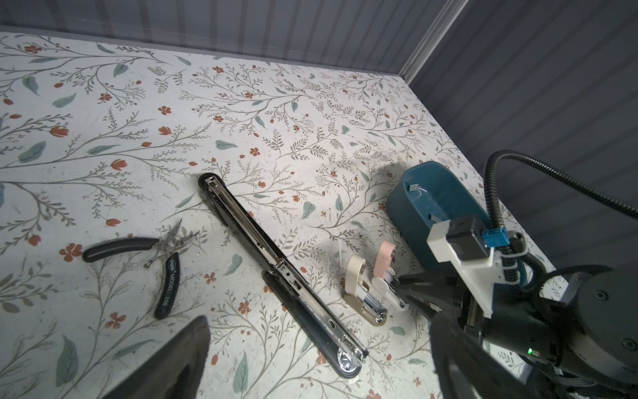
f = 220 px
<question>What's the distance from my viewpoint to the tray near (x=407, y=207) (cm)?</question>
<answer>~36.3cm.</answer>
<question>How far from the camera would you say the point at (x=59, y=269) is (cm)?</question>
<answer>~21.0cm.</answer>
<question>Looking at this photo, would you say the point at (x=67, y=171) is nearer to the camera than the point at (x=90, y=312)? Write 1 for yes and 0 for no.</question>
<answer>0</answer>
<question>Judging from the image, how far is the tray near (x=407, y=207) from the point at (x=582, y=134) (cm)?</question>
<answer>~50.6cm.</answer>
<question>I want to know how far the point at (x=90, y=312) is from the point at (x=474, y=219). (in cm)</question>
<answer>~36.4cm.</answer>
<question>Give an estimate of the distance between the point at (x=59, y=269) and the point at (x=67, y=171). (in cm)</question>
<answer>~10.8cm.</answer>
